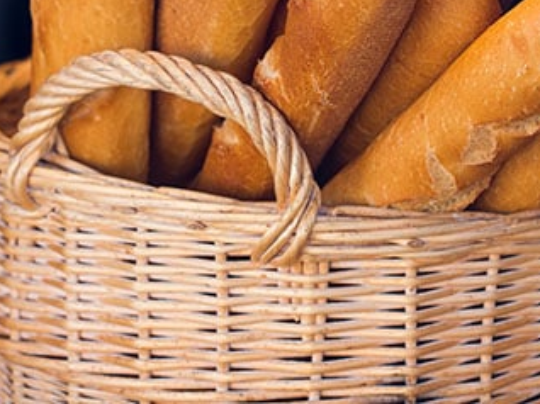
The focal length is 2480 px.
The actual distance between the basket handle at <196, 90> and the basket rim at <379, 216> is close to 11 cm.
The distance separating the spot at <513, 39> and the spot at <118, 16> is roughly 21 cm.
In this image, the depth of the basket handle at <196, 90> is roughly 123 cm.
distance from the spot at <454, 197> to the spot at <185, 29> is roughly 16 cm
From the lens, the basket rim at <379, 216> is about 124 cm away.
